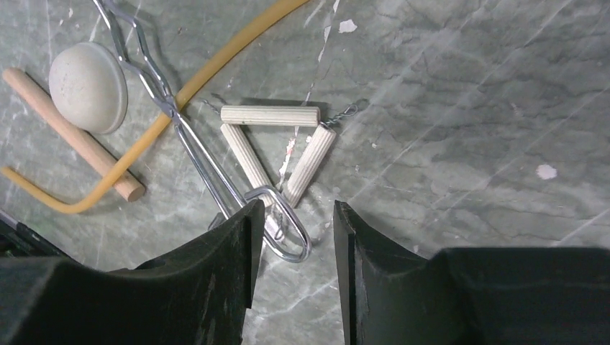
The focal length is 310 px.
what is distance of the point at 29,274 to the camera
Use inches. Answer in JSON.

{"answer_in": 1.3}

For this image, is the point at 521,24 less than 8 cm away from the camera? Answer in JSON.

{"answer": false}

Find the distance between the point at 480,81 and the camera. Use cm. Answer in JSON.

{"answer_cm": 13.7}

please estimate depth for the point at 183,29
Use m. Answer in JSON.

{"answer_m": 0.189}

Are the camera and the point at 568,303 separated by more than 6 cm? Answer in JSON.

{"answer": false}

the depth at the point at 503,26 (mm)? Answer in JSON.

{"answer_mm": 130}

